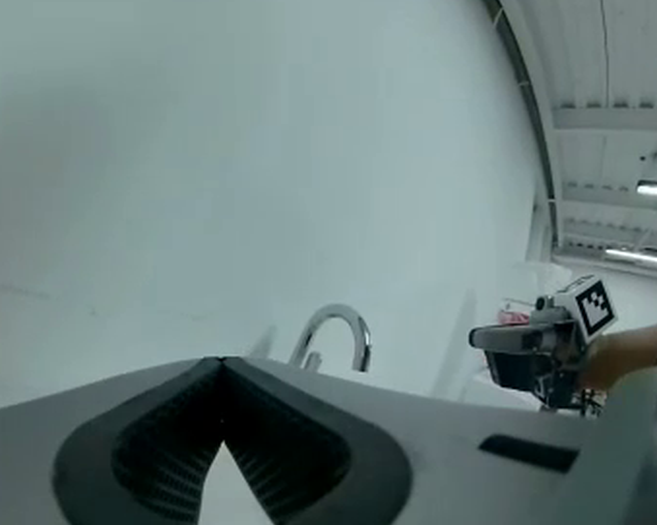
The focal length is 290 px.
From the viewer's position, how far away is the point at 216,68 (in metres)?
0.37

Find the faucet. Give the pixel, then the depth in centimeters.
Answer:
(361,345), 43.8 centimeters

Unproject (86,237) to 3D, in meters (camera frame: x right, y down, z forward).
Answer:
(-0.304, -0.024, 0.289)

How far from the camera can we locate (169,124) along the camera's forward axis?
0.34m

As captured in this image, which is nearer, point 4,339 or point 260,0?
point 4,339

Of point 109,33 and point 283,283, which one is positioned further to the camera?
point 283,283

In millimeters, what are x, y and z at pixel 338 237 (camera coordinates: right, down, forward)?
(22, -54, 657)

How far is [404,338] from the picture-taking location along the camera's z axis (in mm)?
1009

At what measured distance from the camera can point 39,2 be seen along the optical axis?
15.6cm

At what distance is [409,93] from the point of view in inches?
31.48

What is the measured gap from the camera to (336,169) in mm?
613

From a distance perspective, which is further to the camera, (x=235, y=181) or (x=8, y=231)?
(x=235, y=181)

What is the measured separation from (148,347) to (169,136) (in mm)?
327

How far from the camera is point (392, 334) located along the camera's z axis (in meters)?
0.94

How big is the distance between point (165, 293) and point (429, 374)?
120.8cm

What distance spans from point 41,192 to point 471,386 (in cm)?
225.5

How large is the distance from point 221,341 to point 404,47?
2.964ft

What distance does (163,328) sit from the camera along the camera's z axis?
404 mm
